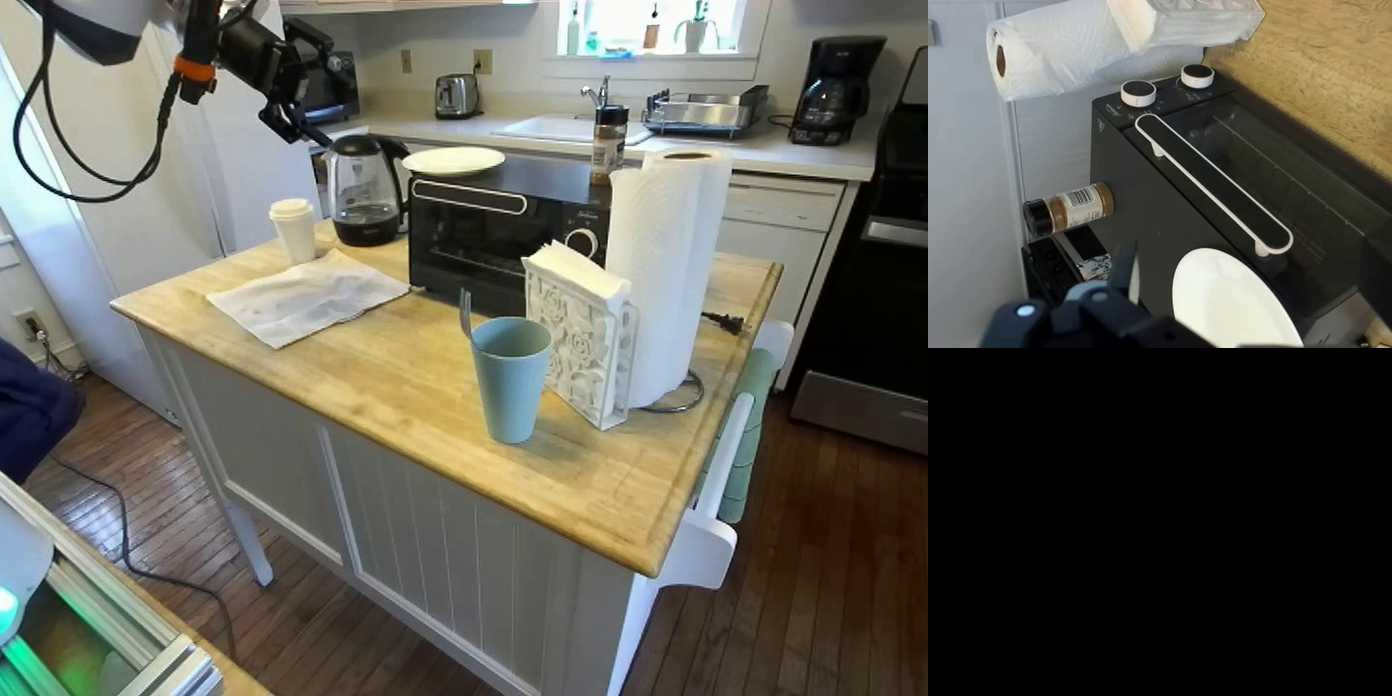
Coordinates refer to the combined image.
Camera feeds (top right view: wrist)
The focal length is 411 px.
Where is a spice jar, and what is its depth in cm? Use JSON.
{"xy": [1083, 204], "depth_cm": 48.3}
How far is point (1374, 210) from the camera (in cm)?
37.3
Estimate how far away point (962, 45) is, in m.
1.356
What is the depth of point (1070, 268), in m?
1.846
